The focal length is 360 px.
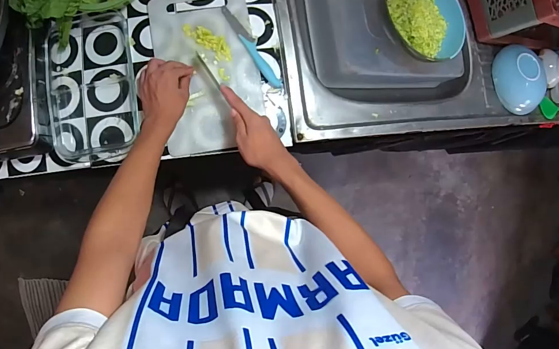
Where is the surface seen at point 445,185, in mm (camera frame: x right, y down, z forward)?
(891, 55, 1741)

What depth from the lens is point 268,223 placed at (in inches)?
19.47

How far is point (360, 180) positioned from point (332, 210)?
1115mm

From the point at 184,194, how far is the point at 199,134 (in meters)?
0.809

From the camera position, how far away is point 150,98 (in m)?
0.569

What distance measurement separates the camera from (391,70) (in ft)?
2.381

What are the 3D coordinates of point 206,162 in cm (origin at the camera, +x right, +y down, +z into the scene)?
(-31.0, -5.0, 149.1)

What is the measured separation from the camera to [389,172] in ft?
5.308

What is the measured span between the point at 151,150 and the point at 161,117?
0.236 feet

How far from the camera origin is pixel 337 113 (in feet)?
2.360

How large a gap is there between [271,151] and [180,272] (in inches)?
9.93

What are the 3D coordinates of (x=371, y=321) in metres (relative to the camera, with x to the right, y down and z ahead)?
(0.087, 0.129, 0.291)

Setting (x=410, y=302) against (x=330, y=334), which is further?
(x=410, y=302)

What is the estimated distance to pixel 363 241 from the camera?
1.613ft

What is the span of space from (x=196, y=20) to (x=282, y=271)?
0.513 metres

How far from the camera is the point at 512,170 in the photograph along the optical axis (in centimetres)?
192.8

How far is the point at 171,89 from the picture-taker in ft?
1.875

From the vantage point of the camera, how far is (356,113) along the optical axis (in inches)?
28.55

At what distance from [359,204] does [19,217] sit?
1542 millimetres
